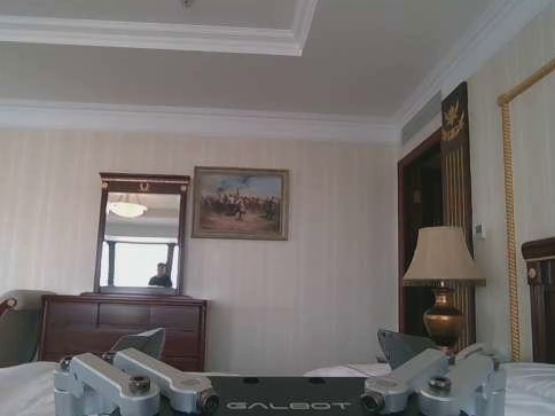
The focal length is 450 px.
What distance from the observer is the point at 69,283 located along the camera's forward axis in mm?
3439

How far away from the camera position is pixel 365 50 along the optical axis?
116.89 inches

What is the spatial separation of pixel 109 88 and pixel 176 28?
87.8 cm

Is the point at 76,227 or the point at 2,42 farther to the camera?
the point at 76,227

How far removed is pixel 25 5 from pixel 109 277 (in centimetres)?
194.7

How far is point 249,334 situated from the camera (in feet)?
11.526

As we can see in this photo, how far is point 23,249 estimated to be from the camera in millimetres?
3453

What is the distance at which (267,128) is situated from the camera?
152.36 inches

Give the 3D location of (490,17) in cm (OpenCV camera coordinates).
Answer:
(115.4, -103.4, 256.4)

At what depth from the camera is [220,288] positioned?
3.564m

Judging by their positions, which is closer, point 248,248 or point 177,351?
point 177,351

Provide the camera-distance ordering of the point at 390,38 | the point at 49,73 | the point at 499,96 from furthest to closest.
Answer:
the point at 49,73
the point at 390,38
the point at 499,96

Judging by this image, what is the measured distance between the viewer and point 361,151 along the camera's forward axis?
3926 millimetres

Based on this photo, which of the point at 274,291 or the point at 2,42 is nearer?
the point at 2,42

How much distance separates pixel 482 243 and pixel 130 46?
2427mm

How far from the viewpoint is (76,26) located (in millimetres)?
2822

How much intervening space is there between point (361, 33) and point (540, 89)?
1.076m

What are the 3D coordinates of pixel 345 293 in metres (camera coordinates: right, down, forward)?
(0.552, 0.703, 3.659)

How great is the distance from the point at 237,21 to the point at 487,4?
1405 mm

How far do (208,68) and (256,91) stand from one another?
46.3cm

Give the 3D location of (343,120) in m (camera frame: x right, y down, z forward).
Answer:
(0.560, -0.741, 3.938)

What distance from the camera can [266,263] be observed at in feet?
11.956

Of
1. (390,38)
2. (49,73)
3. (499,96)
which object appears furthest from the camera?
(49,73)
